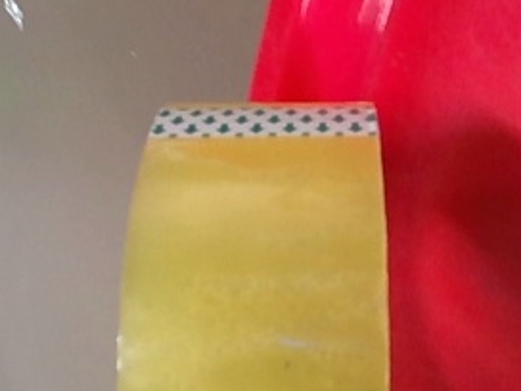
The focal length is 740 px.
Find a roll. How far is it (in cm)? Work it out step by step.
Location: (255, 284)
Endpoints: (119, 337), (387, 337)
Apparent span = 387 − 119 = 268 px
True span ≈ 4.7 cm
Distance from the camera = focal length × true span / apparent span = 740 × 4.7 / 268 = 13.0 cm
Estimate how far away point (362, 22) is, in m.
0.229
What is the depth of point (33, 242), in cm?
51.4
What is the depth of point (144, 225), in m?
0.138
